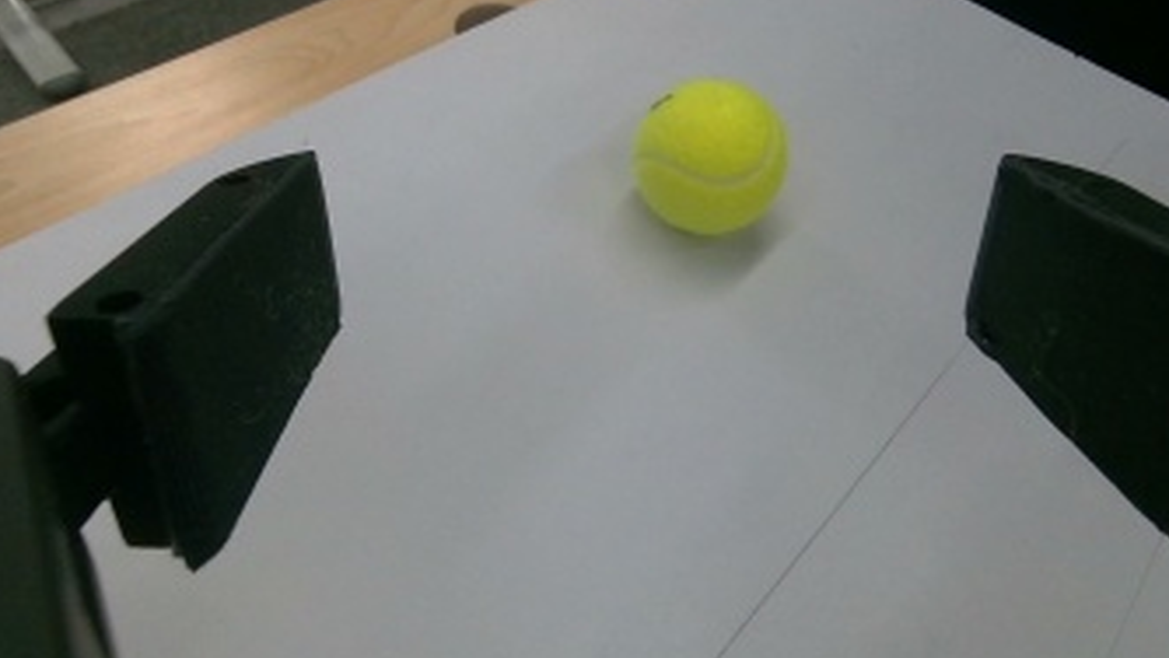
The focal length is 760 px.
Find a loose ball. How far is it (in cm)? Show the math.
Location: (712, 155)
Opposite edges: (710, 78), (710, 236)
Span in the image = 236 - 78 = 158 px
Actual span ≈ 6.5 cm
Distance = focal length × actual span / span in the image = 760 × 6.5 / 158 = 31.3 cm
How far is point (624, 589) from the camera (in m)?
0.241
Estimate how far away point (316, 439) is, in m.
0.261
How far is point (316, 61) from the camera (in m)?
0.428
